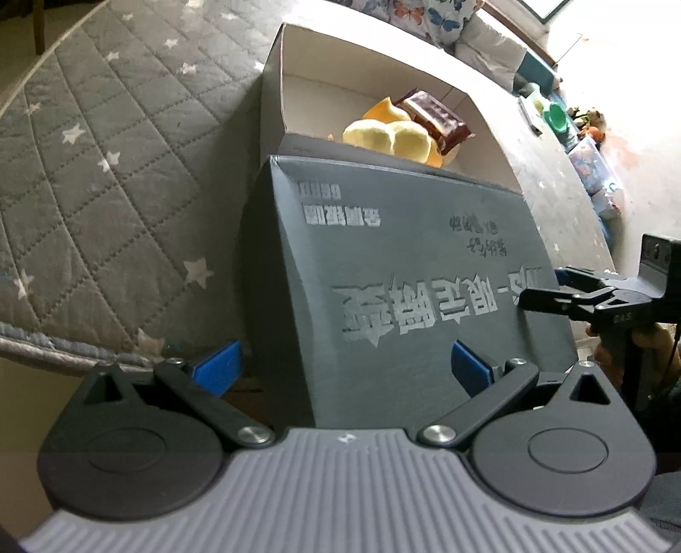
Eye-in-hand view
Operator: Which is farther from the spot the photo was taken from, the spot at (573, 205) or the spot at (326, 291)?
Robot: The spot at (573, 205).
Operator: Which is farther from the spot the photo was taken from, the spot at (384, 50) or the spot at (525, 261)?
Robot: The spot at (384, 50).
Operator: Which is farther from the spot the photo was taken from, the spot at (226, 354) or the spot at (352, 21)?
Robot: The spot at (352, 21).
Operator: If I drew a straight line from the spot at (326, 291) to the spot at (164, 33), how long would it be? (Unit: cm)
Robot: 39.8cm.
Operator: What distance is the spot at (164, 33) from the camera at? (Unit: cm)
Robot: 27.0cm.
